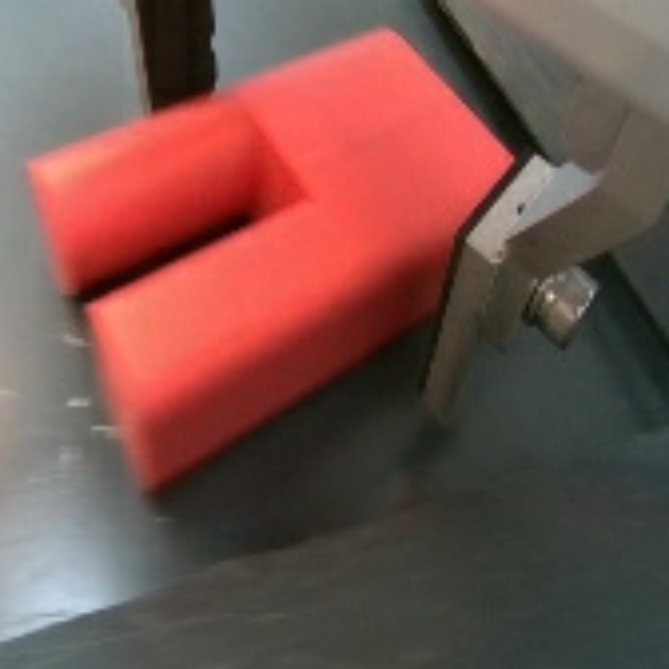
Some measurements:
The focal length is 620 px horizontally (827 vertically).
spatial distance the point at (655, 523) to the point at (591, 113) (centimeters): 4.9
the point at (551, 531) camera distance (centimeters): 10.2
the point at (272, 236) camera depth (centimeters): 12.8
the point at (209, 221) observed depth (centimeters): 14.4
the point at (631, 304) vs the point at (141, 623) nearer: point at (141, 623)
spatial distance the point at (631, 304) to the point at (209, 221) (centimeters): 10.6
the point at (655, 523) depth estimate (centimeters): 10.1
